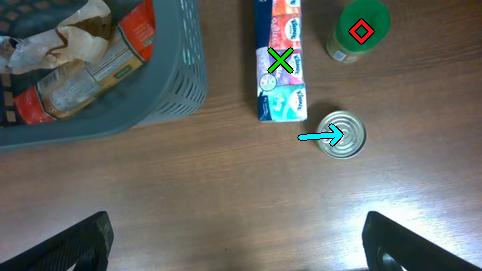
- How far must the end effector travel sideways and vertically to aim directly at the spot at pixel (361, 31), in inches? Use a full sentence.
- The end effector points straight at the spot at pixel (361, 31) after shifting 7 inches right and 2 inches up.
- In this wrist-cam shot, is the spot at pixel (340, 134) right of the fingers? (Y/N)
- Y
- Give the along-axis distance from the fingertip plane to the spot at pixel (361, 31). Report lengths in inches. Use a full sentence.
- Projected onto the approach axis, the distance from the fingertips to the spot at pixel (361, 31) comes to 11 inches.
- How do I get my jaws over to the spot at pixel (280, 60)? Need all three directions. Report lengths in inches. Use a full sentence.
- In the end effector's own frame, reaching the spot at pixel (280, 60) takes a move of 2 inches right, 1 inch up and 12 inches forward.
